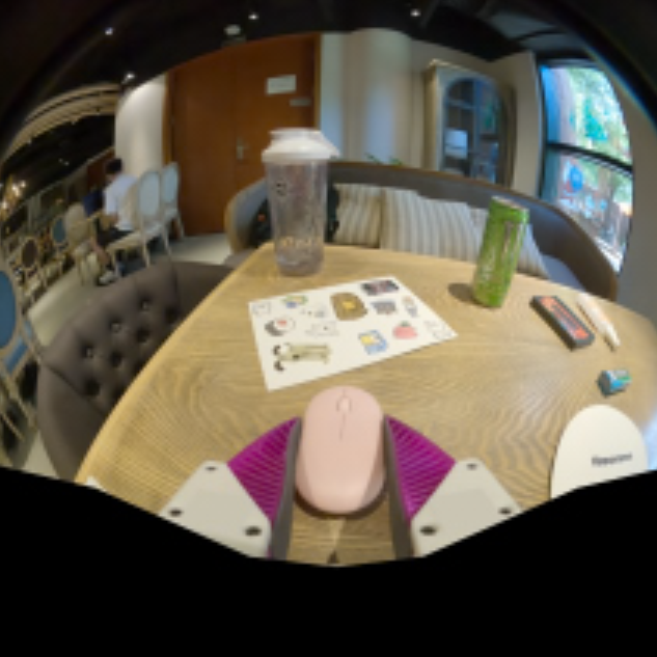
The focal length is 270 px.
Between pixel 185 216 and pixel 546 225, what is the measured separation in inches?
140.82

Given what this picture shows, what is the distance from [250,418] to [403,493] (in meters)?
0.160

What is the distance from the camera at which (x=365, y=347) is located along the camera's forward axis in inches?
11.09

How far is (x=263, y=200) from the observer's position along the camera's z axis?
3.864 ft

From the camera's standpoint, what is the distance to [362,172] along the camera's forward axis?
1240 mm

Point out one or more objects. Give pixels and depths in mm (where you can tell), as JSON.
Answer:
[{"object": "round wooden table", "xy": [207, 393], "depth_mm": 231}, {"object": "green bottle", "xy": [499, 250], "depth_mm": 292}, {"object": "printed sheet", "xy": [350, 325], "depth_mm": 311}, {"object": "white box", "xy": [605, 449]}, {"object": "pale pink mouse", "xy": [340, 449], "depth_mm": 132}, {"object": "clear lidded tumbler", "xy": [297, 197]}]

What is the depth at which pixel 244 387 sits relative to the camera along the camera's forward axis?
0.240 m

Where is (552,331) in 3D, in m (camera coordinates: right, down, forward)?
(0.324, 0.008, 0.294)

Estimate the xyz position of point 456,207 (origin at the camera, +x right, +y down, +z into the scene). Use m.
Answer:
(0.598, -0.569, 1.088)

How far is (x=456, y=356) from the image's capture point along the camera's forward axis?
268mm

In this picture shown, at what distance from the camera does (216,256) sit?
234.7 centimetres

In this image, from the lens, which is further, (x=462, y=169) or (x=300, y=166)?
(x=462, y=169)

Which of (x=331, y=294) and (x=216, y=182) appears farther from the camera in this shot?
(x=216, y=182)

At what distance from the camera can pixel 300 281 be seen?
15.57 inches

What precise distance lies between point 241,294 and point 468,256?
0.917 metres

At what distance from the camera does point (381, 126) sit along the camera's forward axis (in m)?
2.071

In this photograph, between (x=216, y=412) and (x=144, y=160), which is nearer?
(x=216, y=412)

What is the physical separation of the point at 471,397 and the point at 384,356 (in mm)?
97
